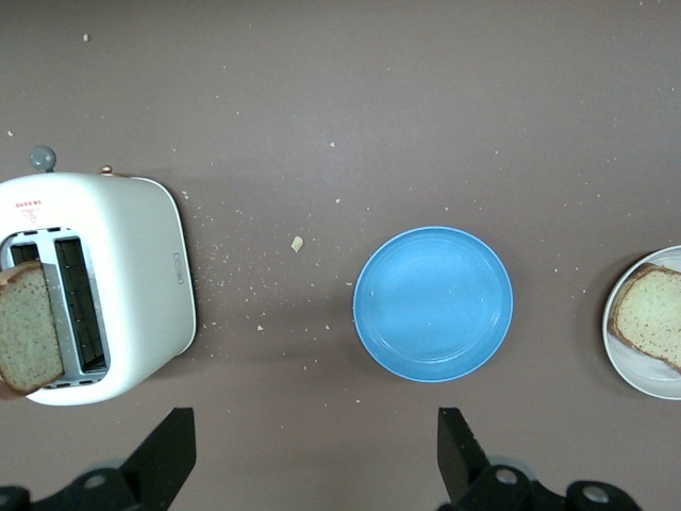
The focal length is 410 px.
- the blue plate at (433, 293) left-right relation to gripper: Right.
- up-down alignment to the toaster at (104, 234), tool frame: 2.6 in up.
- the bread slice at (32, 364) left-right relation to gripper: Left.
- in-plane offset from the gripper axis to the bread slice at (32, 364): 10.3 in to the left / 1.8 in down.
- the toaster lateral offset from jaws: 8.2 in to the left.
